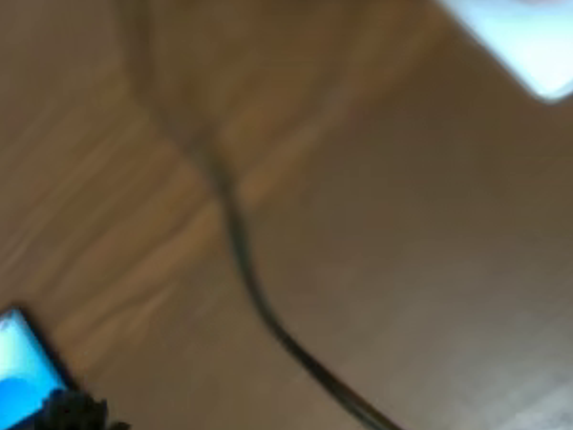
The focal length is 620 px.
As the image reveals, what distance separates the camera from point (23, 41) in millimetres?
376

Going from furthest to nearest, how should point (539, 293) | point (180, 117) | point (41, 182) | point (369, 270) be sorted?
point (41, 182) > point (180, 117) > point (369, 270) > point (539, 293)

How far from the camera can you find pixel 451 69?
287mm

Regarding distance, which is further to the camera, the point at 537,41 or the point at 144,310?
the point at 144,310

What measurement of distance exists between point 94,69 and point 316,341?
0.191 meters

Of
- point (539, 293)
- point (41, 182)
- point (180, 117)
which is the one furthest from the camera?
point (41, 182)

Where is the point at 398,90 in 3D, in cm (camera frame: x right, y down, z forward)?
(5.5, -6.1, 29.7)

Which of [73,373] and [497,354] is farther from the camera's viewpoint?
[73,373]

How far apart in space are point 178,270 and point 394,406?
0.135 meters

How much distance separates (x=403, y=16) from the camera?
0.294m

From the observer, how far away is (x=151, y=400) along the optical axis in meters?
0.360

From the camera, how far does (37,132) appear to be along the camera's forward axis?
1.233 ft

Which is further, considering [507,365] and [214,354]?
[214,354]

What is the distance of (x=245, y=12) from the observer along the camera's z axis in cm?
32.4

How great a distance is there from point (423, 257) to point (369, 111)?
0.076m

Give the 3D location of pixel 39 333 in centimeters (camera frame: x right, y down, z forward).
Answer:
(-14.0, 6.8, 38.4)

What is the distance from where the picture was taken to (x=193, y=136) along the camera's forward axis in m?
0.340

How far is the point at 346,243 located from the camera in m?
0.312

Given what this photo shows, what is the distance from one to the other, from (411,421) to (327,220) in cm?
10.9

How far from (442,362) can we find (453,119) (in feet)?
0.389

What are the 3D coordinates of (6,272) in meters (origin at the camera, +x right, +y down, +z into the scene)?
(-0.159, 0.033, 0.390)

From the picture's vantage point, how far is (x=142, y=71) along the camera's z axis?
349 millimetres

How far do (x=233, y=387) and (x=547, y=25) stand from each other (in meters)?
0.238
